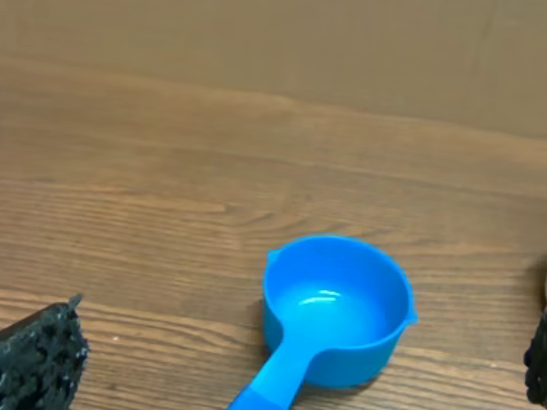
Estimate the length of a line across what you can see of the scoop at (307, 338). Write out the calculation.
Actual span ≈ 6.8 cm
Opposite edges: (264, 325), (385, 363)
Span in pixels = √((385 - 264)² + (363 - 325)²) = 127 px
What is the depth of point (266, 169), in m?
0.457
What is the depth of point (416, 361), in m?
0.291
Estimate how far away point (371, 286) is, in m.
0.307
